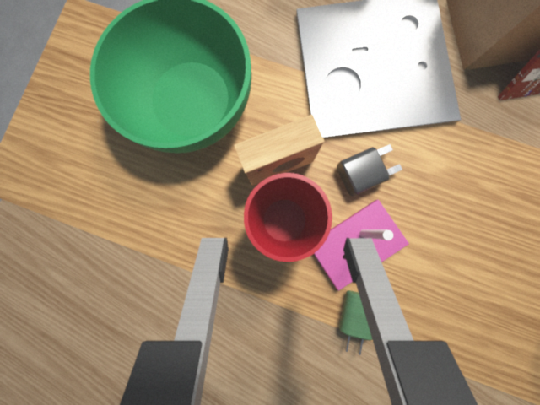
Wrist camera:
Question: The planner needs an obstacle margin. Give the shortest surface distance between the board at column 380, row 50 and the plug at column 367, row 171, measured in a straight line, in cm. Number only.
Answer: 2

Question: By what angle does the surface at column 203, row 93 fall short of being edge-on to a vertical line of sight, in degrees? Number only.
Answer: 90

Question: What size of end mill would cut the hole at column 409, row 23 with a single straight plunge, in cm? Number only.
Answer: 2

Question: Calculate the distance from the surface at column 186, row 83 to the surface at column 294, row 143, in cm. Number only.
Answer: 16

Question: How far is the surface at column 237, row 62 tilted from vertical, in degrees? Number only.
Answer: 27

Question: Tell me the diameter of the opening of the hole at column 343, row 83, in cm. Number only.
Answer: 4

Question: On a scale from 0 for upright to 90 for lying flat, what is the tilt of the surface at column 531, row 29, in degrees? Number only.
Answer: 0

